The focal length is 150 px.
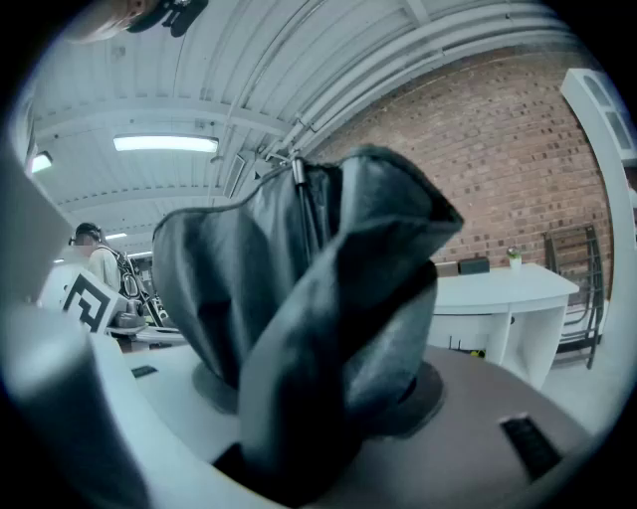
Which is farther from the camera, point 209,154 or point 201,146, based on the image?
point 209,154

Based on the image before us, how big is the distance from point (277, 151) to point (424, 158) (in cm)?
180.4

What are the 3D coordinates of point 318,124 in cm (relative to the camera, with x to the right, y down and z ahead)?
(-0.6, -150.1, 141.6)

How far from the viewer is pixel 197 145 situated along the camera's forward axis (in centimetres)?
119.7

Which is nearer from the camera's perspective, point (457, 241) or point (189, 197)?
point (457, 241)

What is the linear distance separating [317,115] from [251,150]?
1.26 meters

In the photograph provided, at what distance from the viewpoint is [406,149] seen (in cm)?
106.6

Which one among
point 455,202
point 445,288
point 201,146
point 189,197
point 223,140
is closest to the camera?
point 445,288

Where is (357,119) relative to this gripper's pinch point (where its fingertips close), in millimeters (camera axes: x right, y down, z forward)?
(443, -1588, 1234)

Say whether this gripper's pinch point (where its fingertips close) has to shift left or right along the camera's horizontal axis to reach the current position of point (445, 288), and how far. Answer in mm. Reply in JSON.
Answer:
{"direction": "right", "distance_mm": 765}

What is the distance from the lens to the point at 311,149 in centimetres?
192.8

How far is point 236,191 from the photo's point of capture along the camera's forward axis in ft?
8.53

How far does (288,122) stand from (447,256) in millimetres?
2403

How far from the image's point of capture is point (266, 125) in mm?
1445

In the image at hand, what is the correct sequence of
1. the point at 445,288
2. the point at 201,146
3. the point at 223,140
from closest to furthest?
the point at 445,288 → the point at 201,146 → the point at 223,140

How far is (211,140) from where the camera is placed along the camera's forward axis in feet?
4.03

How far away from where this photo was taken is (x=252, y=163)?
6.527ft

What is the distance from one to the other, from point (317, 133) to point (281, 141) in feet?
1.58

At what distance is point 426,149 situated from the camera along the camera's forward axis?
94.8 centimetres

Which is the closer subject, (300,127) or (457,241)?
(457,241)

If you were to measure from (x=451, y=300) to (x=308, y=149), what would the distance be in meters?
2.42

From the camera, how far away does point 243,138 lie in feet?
5.67

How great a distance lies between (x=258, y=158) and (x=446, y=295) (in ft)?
8.67

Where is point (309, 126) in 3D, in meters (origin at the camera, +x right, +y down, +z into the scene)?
(-0.125, -1.533, 1.477)

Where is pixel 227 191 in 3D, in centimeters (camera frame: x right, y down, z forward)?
(-179.3, -122.9, 253.1)

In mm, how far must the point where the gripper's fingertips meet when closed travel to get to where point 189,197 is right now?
3660

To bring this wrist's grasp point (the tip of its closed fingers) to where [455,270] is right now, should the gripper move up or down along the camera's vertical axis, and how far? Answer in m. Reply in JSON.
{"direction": "down", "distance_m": 0.065}
